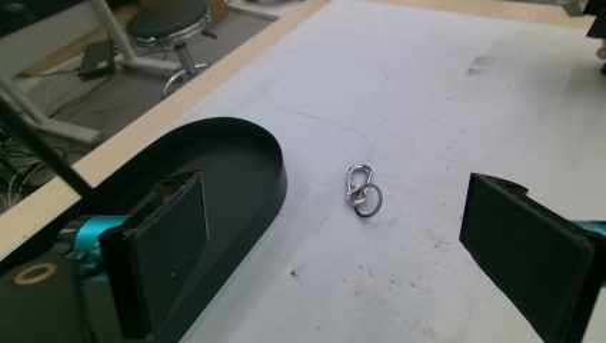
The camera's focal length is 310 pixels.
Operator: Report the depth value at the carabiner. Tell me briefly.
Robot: Relative to the camera, the carabiner sits at a depth of 0.283 meters.
